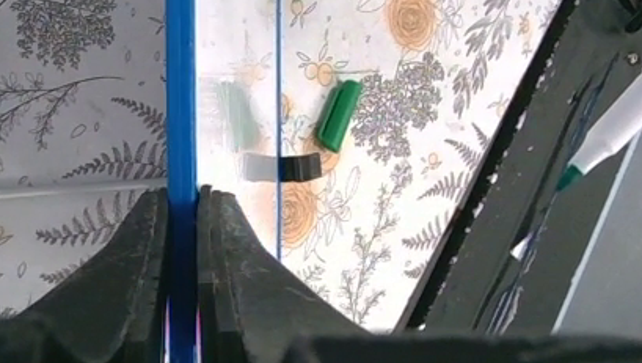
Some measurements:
Question: Depth estimate for the point at 397,3, please.
Answer: Approx. 16.5 in.

Question: What is the distance between the point at 426,307 and the point at 319,2, measured point to point?
Answer: Approx. 8.2 in.

Question: Give me the range from the camera to the point at 319,2.
Answer: Approx. 15.1 in.

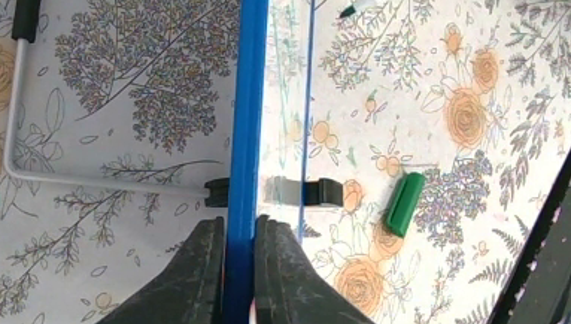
Question: Depth estimate for the point at 131,70, please.
Answer: Approx. 12.3 in.

Question: What is the distance between the point at 131,70 and the point at 443,232, measured point to point?
Answer: Approx. 9.4 in.

Question: Give me the range from the camera to the point at 267,235.
Answer: Approx. 5.0 in.

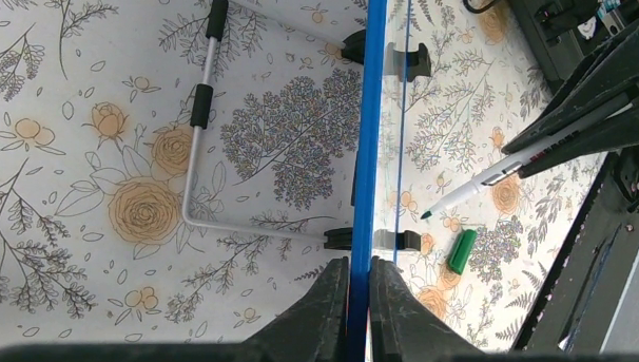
Question: Depth estimate for the point at 121,101, please.
Answer: Approx. 11.1 in.

Question: What is the distance between the point at 277,205 and the point at 426,21, measured point to point?
Answer: Approx. 8.5 in.

Question: Give me the range from the camera to the point at 217,303.
Answer: Approx. 11.6 in.

